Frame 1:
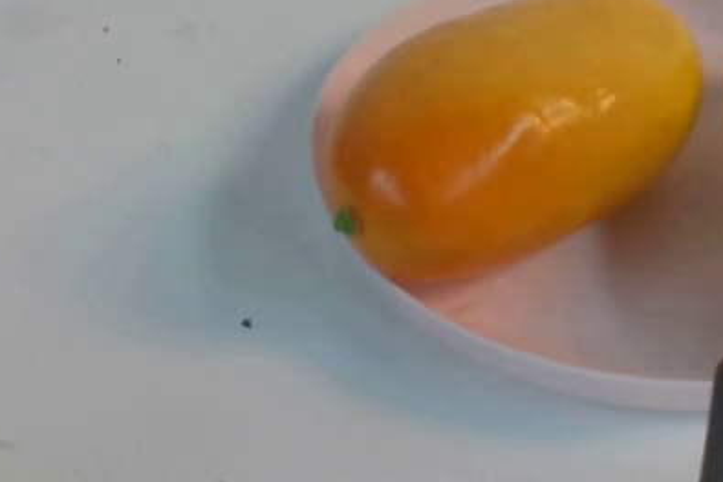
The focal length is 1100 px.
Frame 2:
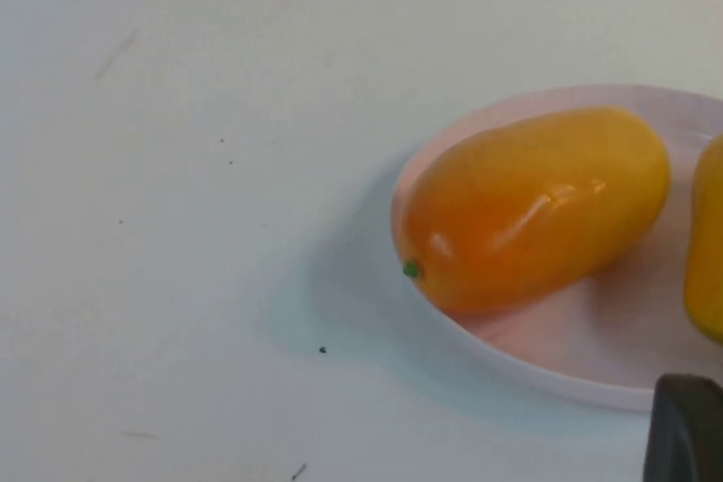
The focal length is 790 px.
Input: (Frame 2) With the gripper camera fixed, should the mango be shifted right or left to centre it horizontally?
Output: Left.
